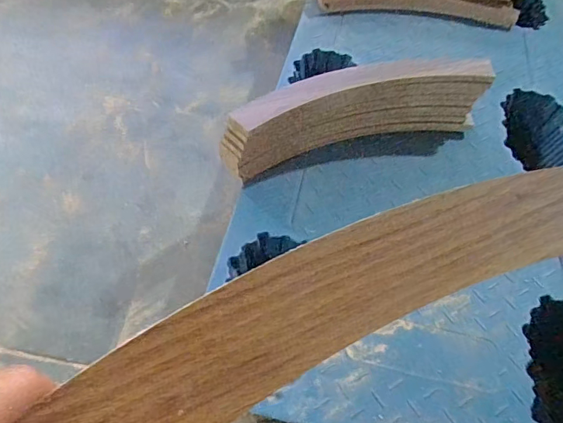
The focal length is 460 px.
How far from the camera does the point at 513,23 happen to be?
101.4 centimetres

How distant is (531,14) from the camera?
1066mm

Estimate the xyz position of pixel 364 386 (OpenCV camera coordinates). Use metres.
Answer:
(0.102, 0.214, 0.560)

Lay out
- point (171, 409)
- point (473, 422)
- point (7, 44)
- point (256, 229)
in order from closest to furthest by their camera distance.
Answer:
point (171, 409)
point (473, 422)
point (256, 229)
point (7, 44)

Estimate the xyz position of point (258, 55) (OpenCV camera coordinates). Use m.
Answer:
(-0.056, -0.378, 1.111)

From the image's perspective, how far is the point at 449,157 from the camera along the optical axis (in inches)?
31.12

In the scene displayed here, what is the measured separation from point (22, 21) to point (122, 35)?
10.08 inches

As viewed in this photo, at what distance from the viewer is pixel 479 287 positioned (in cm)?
64.8

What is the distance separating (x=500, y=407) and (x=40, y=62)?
114.0cm

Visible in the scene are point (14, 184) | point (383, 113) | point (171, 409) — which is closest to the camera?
point (171, 409)

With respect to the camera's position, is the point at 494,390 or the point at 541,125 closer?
the point at 494,390

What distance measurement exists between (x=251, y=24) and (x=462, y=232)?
1104mm

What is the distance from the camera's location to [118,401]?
0.160 meters

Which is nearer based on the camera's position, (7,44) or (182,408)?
(182,408)

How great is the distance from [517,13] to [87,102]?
3.162 ft

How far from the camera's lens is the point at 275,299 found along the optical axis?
183 millimetres

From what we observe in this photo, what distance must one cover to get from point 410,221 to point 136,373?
13.1 cm

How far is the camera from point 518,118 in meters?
0.962

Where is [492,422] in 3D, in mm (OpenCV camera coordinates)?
(251, 252, 547)

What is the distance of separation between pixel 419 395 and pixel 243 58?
84.7 cm

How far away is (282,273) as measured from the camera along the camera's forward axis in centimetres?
18.6

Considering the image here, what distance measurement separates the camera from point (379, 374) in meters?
0.570

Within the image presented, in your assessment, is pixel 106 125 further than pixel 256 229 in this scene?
Yes
